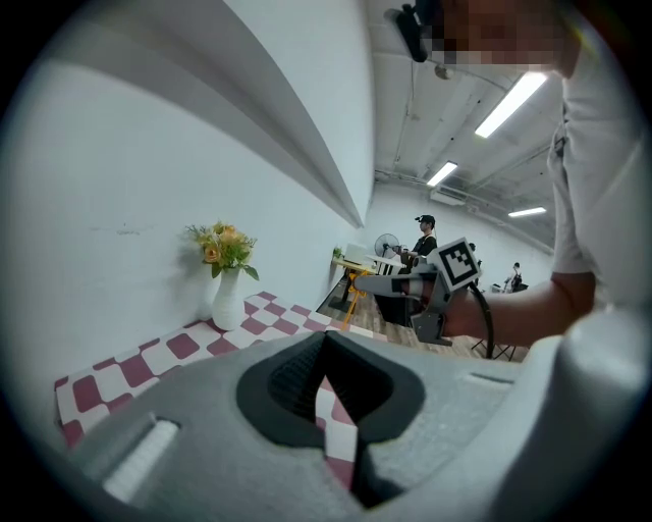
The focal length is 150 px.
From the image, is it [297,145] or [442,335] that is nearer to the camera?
[442,335]

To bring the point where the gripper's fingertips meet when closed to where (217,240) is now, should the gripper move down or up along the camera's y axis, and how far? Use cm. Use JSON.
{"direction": "up", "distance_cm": 9.7}

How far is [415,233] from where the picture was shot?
4.07m

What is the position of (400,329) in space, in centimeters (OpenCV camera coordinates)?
(111.1, 106.5, 206.7)

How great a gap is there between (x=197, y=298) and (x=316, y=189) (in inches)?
35.90

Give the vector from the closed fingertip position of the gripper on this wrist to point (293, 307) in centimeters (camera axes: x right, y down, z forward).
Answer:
(-15.3, 15.9, 54.1)

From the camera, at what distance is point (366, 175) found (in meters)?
2.11

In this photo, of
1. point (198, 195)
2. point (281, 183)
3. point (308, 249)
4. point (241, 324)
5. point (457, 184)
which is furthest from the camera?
point (457, 184)

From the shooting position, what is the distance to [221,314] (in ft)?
1.25

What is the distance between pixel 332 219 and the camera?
156.7 centimetres

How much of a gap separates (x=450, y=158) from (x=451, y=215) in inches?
74.23

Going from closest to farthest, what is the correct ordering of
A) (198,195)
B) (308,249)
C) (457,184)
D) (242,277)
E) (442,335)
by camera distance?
(442,335), (198,195), (242,277), (308,249), (457,184)

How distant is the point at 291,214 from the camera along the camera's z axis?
31.34 inches

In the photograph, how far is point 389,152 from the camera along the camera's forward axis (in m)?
2.77

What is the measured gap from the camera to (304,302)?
1.39m

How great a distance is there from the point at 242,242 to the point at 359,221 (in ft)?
10.03

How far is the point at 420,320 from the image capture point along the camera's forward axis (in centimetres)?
19.6

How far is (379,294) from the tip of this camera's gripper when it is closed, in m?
0.13

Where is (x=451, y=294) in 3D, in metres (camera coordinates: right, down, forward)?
(0.164, 0.046, 0.168)

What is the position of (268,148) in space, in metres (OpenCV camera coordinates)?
(-0.219, -0.416, 0.484)

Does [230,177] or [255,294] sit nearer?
[230,177]

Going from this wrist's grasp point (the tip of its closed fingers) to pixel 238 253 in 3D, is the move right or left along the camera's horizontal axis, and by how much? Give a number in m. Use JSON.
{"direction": "left", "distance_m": 0.223}

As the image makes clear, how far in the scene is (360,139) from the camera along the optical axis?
3.836 ft

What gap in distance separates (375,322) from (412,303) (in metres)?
2.21

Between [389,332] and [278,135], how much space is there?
2377mm

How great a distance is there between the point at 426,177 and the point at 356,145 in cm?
348.0

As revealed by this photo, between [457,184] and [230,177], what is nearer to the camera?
[230,177]
